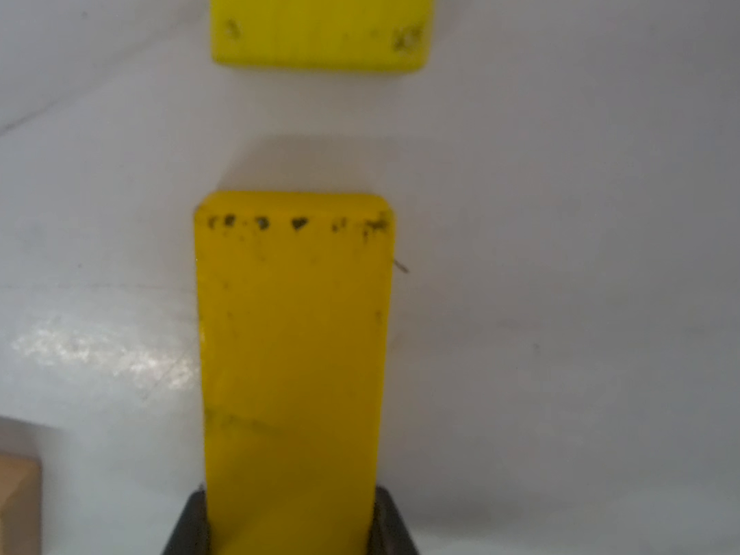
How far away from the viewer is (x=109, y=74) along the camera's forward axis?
6.6 centimetres

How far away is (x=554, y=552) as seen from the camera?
0.353 ft

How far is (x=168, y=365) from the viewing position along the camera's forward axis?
0.275 feet

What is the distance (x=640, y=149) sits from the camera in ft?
0.265

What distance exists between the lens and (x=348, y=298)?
67 millimetres

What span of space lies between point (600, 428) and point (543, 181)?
0.047 m

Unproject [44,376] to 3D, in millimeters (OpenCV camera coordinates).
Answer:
(-65, 18, 81)

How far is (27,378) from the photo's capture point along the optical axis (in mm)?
81

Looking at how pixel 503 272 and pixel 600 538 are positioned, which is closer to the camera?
pixel 503 272

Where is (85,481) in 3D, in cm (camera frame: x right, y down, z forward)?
(-6.1, 4.1, 9.0)

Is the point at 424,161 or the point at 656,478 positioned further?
the point at 656,478

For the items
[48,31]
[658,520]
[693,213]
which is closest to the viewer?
[48,31]

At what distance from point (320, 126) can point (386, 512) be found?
66 mm

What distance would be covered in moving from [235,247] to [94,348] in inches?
1.67

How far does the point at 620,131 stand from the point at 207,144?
6.5 centimetres

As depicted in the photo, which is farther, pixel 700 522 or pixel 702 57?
pixel 700 522

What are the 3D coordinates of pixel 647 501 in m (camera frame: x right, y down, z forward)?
(0.053, 0.041, 0.105)

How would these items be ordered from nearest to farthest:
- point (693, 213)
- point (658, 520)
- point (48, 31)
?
point (48, 31), point (693, 213), point (658, 520)

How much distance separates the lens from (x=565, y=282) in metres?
0.087

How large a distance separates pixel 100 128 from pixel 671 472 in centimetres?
12.2

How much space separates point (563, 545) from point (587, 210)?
0.067 m

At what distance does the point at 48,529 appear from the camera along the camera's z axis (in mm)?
93

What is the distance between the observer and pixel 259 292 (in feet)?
0.212
